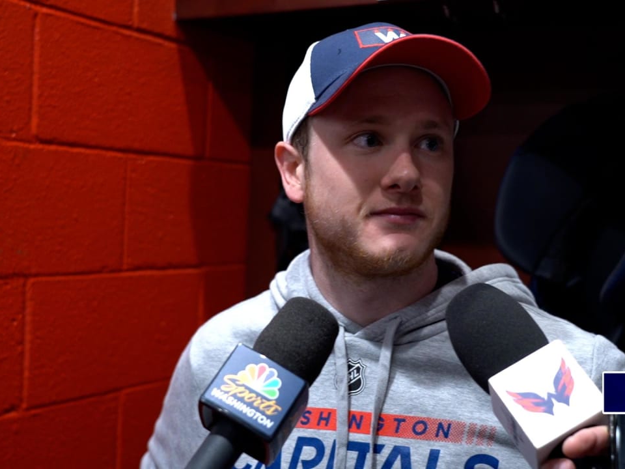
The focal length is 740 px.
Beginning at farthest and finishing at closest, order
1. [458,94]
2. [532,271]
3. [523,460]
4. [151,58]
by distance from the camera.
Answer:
[151,58] → [532,271] → [458,94] → [523,460]

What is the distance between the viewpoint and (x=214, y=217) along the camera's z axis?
2152 mm

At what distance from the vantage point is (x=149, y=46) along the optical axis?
1.92 metres

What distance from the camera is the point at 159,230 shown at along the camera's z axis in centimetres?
198

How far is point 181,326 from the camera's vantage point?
2.05m

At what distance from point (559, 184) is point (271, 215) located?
0.84 m

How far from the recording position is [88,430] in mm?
1817

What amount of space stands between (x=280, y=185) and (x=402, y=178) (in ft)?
3.62

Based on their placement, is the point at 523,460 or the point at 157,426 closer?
the point at 523,460

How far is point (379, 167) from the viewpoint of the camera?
116 centimetres

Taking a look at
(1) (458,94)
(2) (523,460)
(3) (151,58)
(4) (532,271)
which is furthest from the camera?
(3) (151,58)

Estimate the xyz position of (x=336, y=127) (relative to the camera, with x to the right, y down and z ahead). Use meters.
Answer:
(0.04, -0.17, 1.20)

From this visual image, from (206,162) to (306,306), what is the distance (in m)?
1.26

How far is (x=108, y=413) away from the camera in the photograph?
6.12ft

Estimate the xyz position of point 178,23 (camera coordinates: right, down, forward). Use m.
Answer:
(-0.36, -0.56, 2.00)

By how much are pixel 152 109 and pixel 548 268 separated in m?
1.07

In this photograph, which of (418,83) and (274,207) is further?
(274,207)

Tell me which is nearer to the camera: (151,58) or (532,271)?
(532,271)

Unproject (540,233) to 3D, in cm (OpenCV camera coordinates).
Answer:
(47, 0, 150)

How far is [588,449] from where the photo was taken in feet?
2.03

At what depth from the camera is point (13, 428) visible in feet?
5.38

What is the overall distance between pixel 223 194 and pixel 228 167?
0.08 metres

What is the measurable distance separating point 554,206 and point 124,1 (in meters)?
1.14
